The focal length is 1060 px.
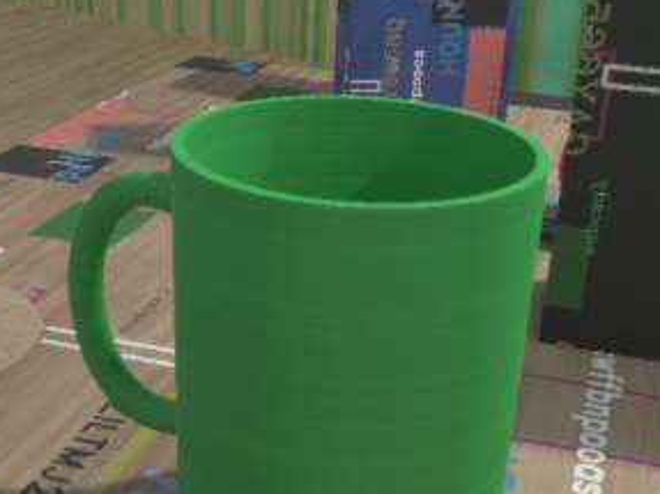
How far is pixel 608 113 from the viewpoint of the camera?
376mm

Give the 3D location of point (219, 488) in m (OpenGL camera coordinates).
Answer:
(-0.027, -0.059, -0.253)

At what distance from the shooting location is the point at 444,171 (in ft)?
0.959

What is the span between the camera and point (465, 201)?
21.9 centimetres

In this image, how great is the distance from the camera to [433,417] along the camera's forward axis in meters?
0.236

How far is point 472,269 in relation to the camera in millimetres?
226

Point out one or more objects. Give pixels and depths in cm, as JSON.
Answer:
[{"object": "mug", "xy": [334, 352], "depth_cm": 22.6}]

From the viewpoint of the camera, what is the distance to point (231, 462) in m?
0.247

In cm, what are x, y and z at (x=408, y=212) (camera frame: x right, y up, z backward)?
(1.6, 0.7, -21.4)

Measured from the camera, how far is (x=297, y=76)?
0.806 meters

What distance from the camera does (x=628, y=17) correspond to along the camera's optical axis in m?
0.363

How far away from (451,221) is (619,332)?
207 mm
